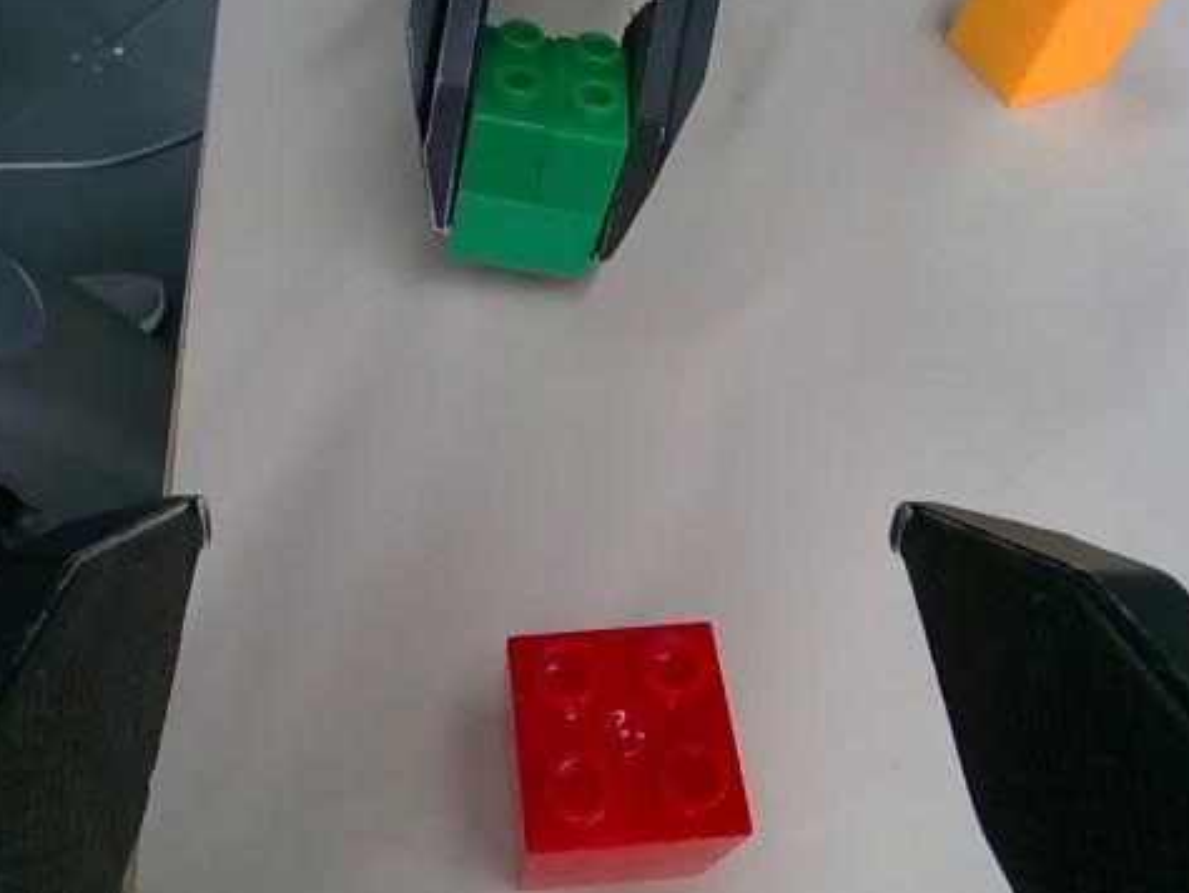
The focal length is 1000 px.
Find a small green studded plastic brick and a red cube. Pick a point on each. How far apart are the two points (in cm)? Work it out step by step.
Small green studded plastic brick: at (585, 156), depth ≈ 18.5 cm
Red cube: at (630, 781), depth ≈ 13.4 cm
Gap in the image plane ≈ 10.0 cm
Depth gap = 18.5 - 13.4 = 5.1 cm
Distance = √(gap in the image plane² + depth gap²) = √(10.0² + 5.1²) = 11.2 cm
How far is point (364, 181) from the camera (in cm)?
23.9
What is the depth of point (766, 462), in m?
0.20
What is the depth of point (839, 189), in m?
0.24
